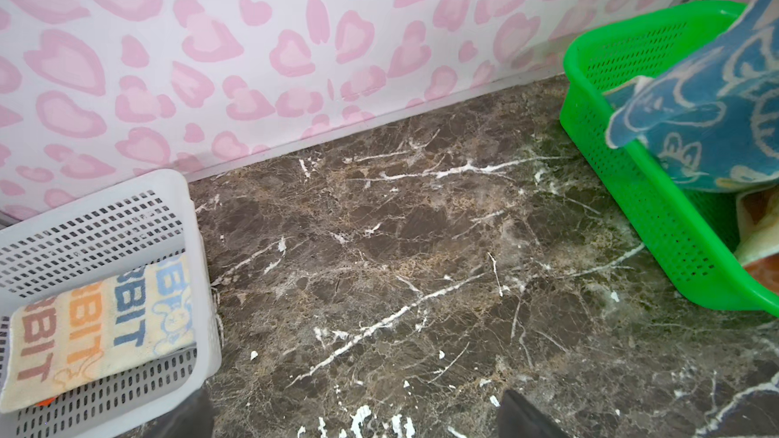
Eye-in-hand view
Suppose the picture is shown in a mirror. Does the green basket located at x=685, y=223 then appear on the left? Yes.
Pushing it away from the image centre, which direction does the white basket located at x=128, y=225 go: left or right? Left.
